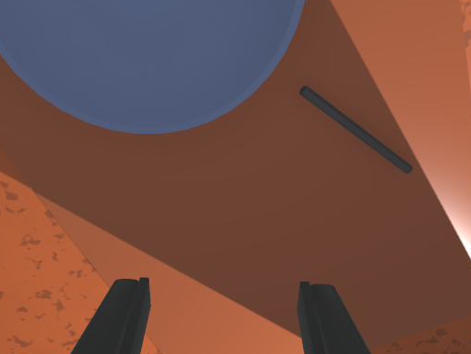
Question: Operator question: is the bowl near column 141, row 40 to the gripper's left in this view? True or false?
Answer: true

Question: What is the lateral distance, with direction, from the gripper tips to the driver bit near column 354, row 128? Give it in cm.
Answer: 5.9 to the right

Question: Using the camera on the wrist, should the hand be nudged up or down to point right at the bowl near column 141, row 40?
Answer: up

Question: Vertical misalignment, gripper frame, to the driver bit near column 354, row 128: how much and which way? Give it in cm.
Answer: 0.2 up

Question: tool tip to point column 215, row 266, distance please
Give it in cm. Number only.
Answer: 14.4

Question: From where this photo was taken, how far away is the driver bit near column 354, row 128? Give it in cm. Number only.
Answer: 21.9

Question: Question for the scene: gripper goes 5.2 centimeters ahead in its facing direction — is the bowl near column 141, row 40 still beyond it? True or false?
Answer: true

